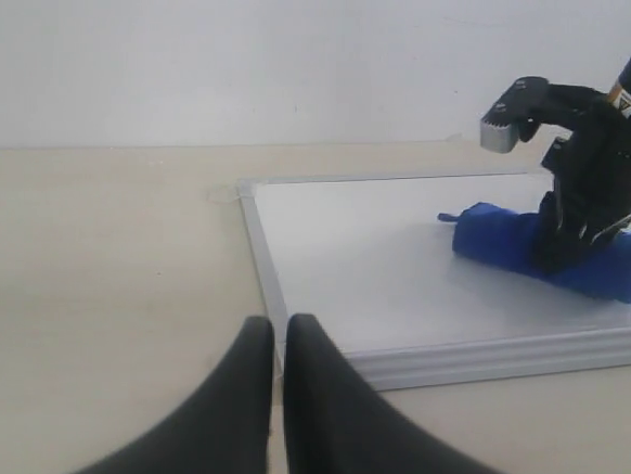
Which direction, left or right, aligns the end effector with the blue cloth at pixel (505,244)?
Relative to the end effector, the blue cloth at pixel (505,244) falls on the right.

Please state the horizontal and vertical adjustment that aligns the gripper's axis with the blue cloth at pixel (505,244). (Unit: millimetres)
The alignment correction needed for the blue cloth at pixel (505,244) in the gripper's frame is 184 millimetres right and 91 millimetres down.

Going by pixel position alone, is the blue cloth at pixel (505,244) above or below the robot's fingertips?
The blue cloth at pixel (505,244) appears above the robot's fingertips in the image.

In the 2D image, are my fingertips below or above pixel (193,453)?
In the 2D image, the fingertips are above pixel (193,453).

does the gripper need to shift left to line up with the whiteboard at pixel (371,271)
no

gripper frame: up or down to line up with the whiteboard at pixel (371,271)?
To aim directly at the whiteboard at pixel (371,271), the end effector must shift, in its own frame, down.

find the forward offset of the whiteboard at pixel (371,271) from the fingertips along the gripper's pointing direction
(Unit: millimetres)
Projected onto the approach axis, the distance from the fingertips to the whiteboard at pixel (371,271) comes to 308 millimetres.

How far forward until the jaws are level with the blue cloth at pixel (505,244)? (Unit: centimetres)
To be level with the blue cloth at pixel (505,244), the gripper must still advance 31.4 centimetres.

